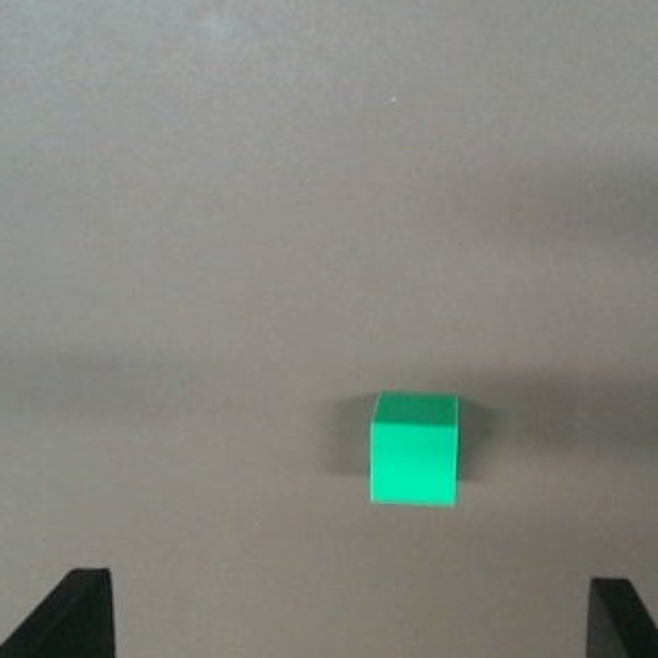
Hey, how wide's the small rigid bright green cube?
Approximately 3.4 cm.
